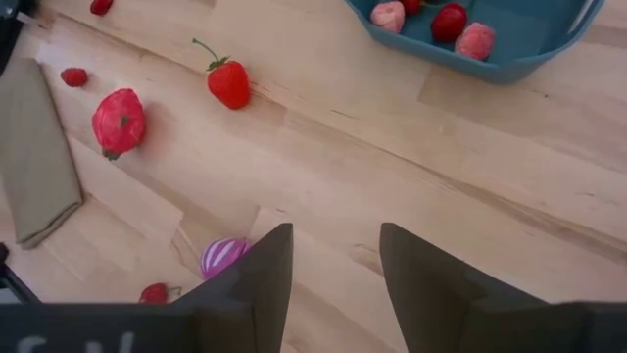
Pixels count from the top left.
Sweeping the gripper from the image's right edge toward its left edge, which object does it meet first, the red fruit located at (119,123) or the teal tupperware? The teal tupperware.
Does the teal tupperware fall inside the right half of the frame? Yes.
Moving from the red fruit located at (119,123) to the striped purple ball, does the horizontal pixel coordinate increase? Yes.
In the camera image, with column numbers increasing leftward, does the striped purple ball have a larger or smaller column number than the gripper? Larger.
